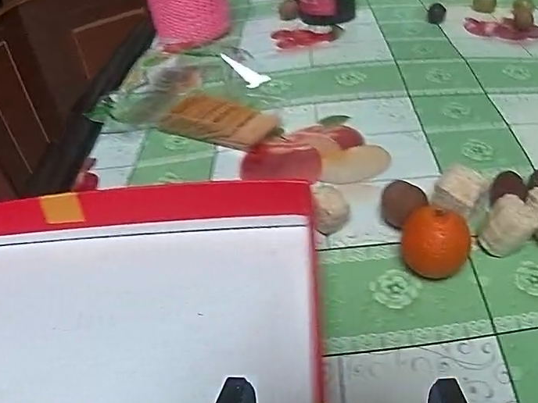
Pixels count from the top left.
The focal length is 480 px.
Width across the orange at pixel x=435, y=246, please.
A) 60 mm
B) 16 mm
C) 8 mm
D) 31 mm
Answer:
D)
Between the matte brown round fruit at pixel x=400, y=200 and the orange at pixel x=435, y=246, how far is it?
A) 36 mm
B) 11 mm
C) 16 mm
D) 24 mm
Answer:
A)
